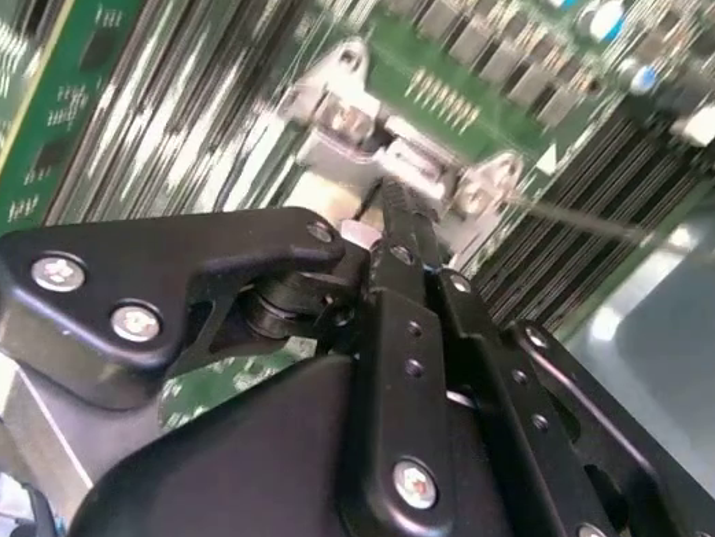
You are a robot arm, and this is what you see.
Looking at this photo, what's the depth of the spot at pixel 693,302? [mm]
roughly 165 millimeters
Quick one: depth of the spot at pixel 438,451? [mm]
roughly 69 millimeters
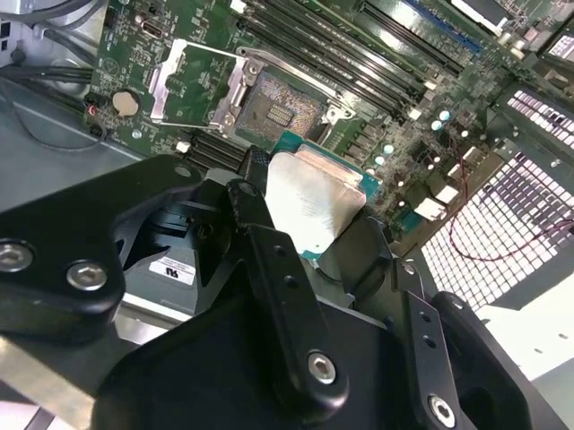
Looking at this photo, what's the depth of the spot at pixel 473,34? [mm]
roughly 204 millimeters
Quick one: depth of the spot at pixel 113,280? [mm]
roughly 62 millimeters
